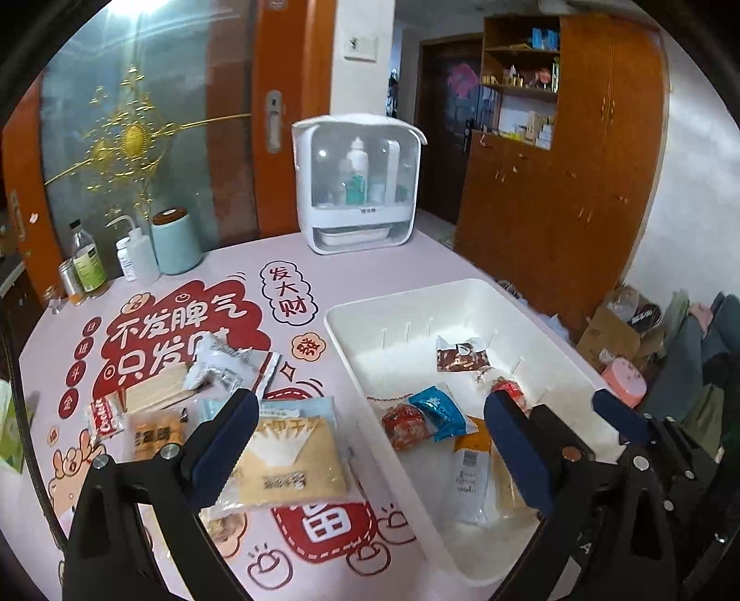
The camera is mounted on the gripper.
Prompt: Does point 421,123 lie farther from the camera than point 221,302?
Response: Yep.

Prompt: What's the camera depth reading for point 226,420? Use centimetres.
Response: 8.5

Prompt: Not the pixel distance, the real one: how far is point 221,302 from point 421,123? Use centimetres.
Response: 322.2

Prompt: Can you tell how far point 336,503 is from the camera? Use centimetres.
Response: 23.2

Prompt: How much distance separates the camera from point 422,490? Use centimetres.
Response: 24.3

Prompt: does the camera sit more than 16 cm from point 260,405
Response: Yep.

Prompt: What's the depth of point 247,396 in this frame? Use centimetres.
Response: 10.0

